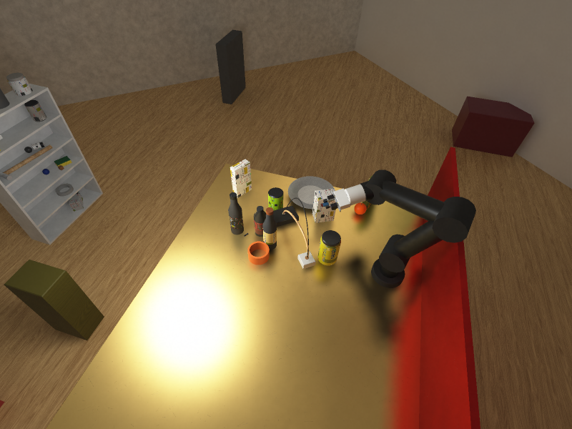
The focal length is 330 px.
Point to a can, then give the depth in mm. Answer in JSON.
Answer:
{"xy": [275, 198], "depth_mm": 1566}

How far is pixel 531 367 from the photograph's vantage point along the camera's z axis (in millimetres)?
1811

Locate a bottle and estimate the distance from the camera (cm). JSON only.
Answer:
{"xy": [235, 215], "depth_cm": 144.5}

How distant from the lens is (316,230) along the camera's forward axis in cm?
157.4

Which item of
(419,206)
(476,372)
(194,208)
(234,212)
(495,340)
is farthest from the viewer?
(194,208)

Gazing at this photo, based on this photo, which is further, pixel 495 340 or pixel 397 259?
pixel 495 340

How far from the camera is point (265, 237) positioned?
1433 mm

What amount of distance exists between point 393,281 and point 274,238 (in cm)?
52.6

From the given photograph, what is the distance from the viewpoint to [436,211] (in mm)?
1076

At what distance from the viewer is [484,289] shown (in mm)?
2133

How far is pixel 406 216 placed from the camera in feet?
5.425

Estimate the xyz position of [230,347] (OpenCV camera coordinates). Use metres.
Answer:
(-0.200, 0.478, 1.189)

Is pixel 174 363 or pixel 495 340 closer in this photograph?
pixel 174 363

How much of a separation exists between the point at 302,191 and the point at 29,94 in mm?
1694

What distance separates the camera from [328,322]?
49.69 inches

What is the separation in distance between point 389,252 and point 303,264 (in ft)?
1.178

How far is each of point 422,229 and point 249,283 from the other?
27.61 inches

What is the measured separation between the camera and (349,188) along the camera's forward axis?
1350 mm

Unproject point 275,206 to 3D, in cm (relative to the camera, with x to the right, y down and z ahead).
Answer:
(-5.1, -3.7, 160.9)
